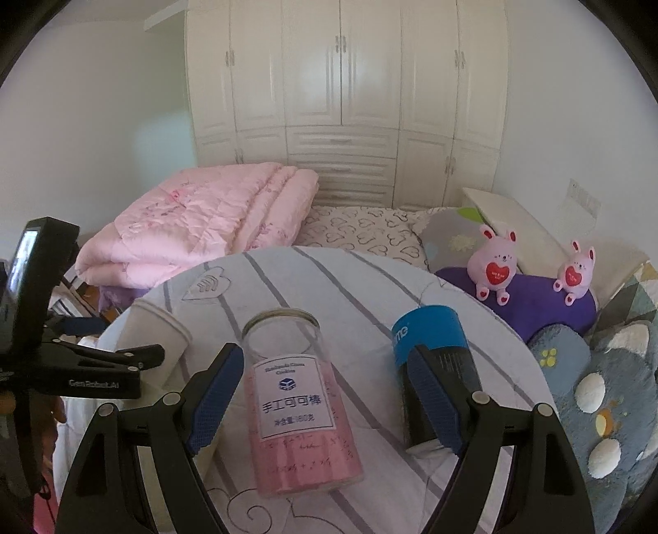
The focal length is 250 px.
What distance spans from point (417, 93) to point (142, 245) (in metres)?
1.745

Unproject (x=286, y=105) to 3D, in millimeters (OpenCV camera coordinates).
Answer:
(-257, -1216, 1430)

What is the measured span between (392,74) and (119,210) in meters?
2.557

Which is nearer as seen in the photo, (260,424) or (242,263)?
(260,424)

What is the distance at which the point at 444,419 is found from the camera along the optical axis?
0.236 feet

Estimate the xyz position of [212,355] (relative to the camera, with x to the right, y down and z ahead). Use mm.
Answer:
(-109, 73, 226)

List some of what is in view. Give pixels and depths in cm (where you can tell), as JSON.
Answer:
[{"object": "pink quilt", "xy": [198, 222], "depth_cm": 80.6}, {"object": "clear jar", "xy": [296, 403]}, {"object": "blue-and-black can", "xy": [434, 330], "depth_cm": 17.5}, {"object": "cup", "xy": [152, 333], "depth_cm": 18.0}]

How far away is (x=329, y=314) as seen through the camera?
267 mm

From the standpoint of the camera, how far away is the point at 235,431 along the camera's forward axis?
0.171m

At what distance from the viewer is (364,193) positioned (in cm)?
177.7

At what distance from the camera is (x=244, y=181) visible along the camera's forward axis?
108.3 cm

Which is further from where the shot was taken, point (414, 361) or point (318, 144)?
point (318, 144)

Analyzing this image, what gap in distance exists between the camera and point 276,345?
16.7 cm

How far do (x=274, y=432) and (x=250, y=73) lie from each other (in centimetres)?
198.7

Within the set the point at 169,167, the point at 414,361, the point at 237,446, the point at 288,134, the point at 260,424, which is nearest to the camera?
the point at 414,361

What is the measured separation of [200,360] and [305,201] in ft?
3.248

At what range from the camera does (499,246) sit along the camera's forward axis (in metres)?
0.429

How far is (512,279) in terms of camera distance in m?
0.495
